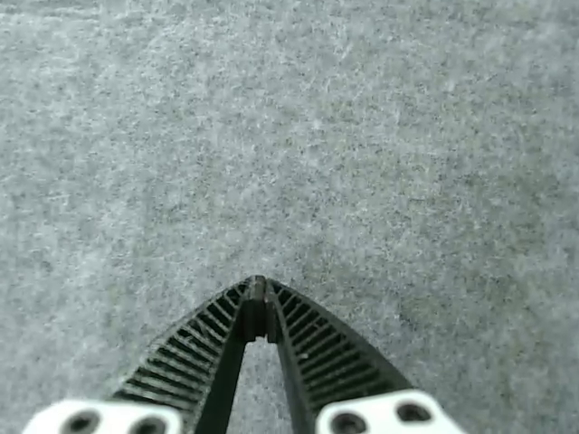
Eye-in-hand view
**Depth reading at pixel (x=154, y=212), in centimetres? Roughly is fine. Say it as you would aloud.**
Sixteen centimetres.

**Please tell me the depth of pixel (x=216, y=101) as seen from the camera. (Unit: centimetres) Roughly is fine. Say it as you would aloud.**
Seventeen centimetres.

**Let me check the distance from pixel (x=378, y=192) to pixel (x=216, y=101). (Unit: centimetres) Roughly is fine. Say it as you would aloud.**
Seven centimetres.

